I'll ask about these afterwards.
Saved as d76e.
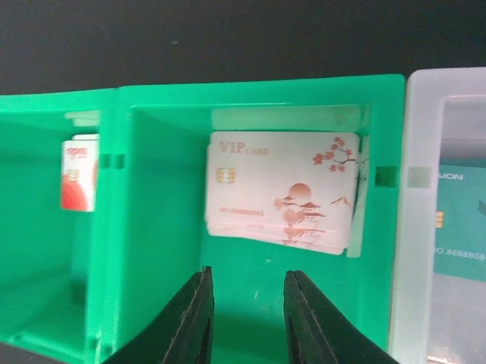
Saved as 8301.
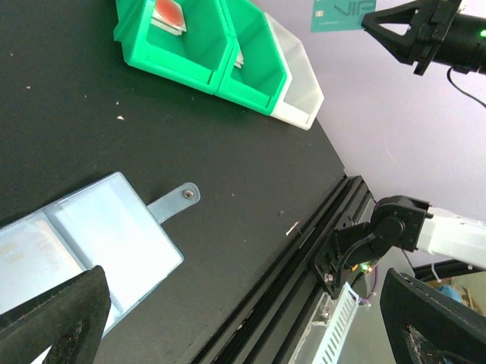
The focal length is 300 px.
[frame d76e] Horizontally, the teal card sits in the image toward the right.
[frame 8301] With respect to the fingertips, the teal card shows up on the right side of the frame.
